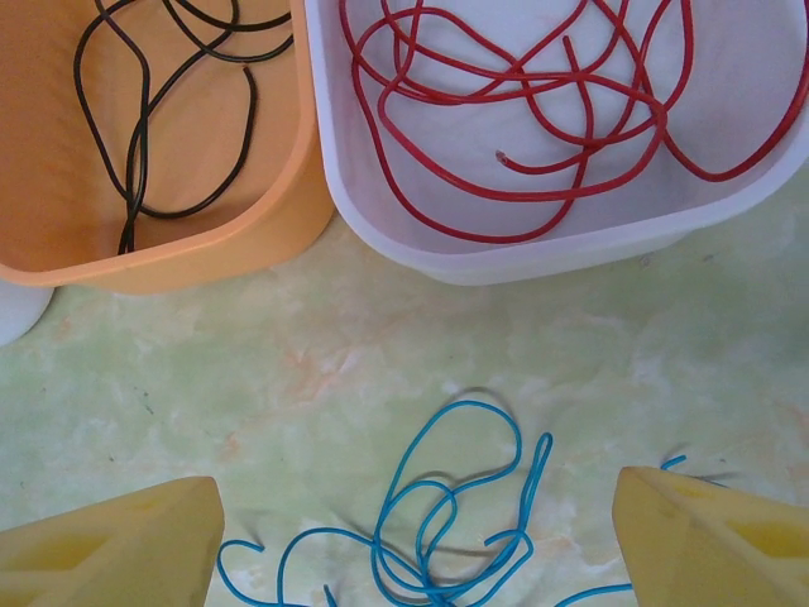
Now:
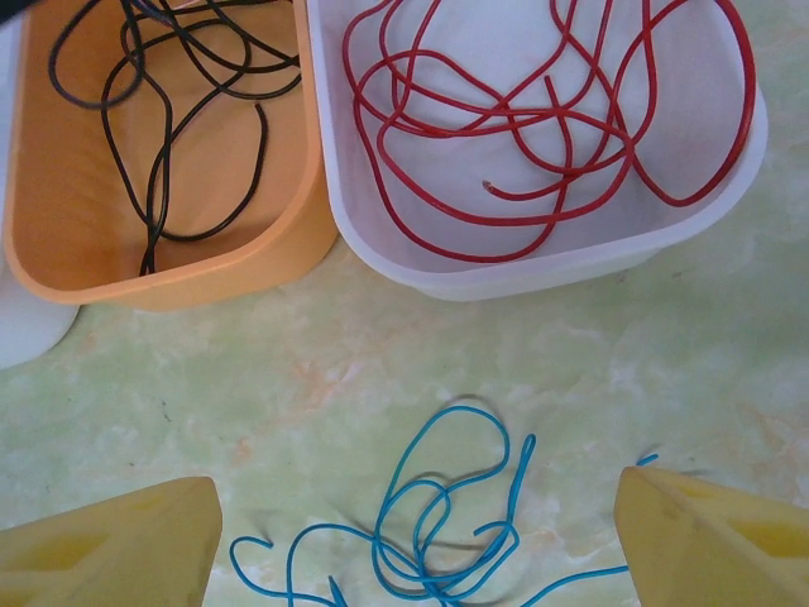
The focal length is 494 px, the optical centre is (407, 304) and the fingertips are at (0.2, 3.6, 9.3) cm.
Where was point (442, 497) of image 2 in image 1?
[448, 499]
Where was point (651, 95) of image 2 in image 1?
[686, 56]
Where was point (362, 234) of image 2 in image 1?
[360, 209]
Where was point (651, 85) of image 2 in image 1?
[687, 44]
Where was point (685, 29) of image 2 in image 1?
out of view
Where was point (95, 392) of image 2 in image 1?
[72, 382]
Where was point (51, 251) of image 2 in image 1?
[19, 228]
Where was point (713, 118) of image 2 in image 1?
[759, 83]
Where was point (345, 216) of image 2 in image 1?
[342, 189]
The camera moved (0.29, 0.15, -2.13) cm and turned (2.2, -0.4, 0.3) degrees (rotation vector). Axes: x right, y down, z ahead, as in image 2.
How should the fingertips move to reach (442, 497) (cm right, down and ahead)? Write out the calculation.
In image 1: (448, 499)
Lens distortion: small
Corrected for the turn = (448, 499) rotated by (-2.2, 0.4, -0.3) degrees = (453, 521)
Parallax in y = 521 - 497 = 24 px
Pixels from centre = 521 - 304 = 217 px
Depth = (focal length × move down - pixels from centre × move ahead) / parallax = (494 × 0.15 - 217 × (-2.13)) / 24 = (74.1 - (-462.21)) / 24 = 536.31 / 24 = 22.3 cm
Right of the camera = (x - centre x) × depth / focal length = (442 - 407) × 22.3 / 494 = 1.6 cm
Down from the camera = (y - centre y) × depth / focal length = (497 - 304) × 22.3 / 494 = 8.7 cm
From the fingertips = (right, down, depth) - fingertips = (1.6, 8.7, 22.3) - (0.2, 3.6, 9.3) = (1.4, 5.1, 13.0) cm
Between the fingers? no
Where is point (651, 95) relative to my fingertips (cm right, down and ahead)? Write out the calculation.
In image 1: (686, 56)
Lens distortion: small
Corrected for the turn = (686, 56) rotated by (-2.2, 0.4, -0.3) degrees = (684, 77)
Parallax in x = 684 - 651 = 33 px
Pixels from centre = 684 - 407 = 277 px
Depth = (focal length × move right - pixels from centre × move ahead) / parallax = (494 × 0.29 - 277 × (-2.13)) / 33 = (143.26 - (-590.01)) / 33 = 733.27 / 33 = 22.2 cm
Right of the camera ≈ 11.1 cm
Down from the camera ≈ -9.5 cm
From the fingertips = (right, down, depth) - fingertips = (11.1, -9.5, 22.2) - (0.2, 3.6, 9.3) = (10.9, -13.1, 12.9) cm
Between the fingers? no
